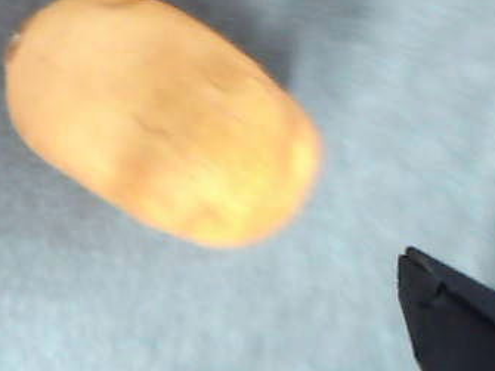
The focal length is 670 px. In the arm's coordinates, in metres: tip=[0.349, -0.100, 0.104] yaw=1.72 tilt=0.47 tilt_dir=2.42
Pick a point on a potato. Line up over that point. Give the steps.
Potato: at (160, 116)
Spot straight below the gripper: (93, 203)
Error right in the picture ≈ 0.004 m
Error up in the picture ≈ 0.030 m
Picture right, in the arm's axes = (cos(yaw), sin(yaw)) = (cos(1.72), sin(1.72)) = (-0.149, 0.989)
Picture up, in the arm's axes = (-sin(yaw), cos(yaw)) = (-0.989, -0.149)
Move = error right × picture right + error up × picture up = 0.004 × (-0.149, 0.989) + 0.030 × (-0.989, -0.149) = (-0.030, -0.001) m
New position = tip + move = (0.349, -0.100) + (-0.030, -0.001) = (0.319, -0.101) m
Length of the move = √((-0.030)² + (-0.001)²) = 0.030 m
Lined up already (within 0.02 m)? 0.030 ≥ 0.02, so no
